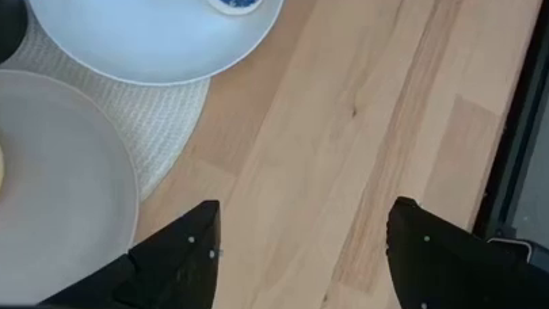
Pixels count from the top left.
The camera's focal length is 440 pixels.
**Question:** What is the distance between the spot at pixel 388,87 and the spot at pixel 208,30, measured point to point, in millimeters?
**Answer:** approximately 155 millimeters

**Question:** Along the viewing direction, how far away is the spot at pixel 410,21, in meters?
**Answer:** approximately 0.382 meters

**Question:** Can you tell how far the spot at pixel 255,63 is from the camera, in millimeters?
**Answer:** approximately 349 millimeters

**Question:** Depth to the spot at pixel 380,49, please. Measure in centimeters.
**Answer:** approximately 37.2 centimeters

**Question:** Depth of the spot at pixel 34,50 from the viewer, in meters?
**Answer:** approximately 0.317 meters

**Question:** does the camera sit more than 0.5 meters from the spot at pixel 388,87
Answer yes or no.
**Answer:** no

